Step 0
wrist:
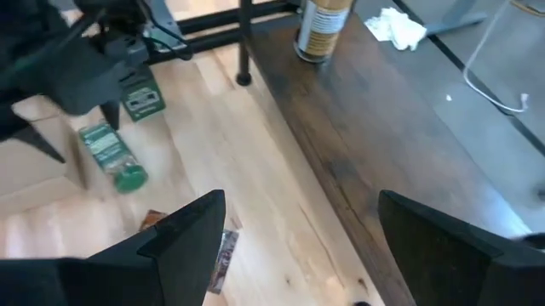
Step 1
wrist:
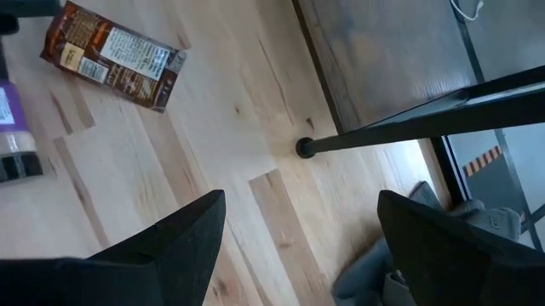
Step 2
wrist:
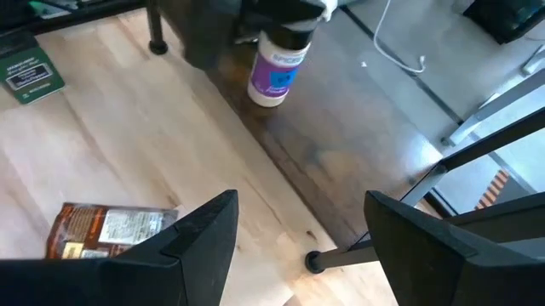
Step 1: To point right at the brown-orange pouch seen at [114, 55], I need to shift 18.9 cm to the left and 5.2 cm up.
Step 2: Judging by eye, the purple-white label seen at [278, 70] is 26.8 cm from the camera.
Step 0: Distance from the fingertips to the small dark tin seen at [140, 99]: 39.1 cm.
